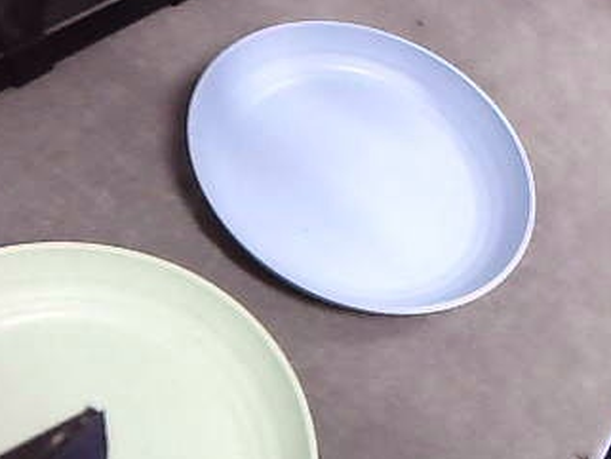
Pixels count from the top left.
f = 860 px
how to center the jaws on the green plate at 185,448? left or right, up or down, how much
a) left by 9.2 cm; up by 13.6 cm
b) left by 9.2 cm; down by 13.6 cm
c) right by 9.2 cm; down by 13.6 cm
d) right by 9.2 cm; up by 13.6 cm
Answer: b
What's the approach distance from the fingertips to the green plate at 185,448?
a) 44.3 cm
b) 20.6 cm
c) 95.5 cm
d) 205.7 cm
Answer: b
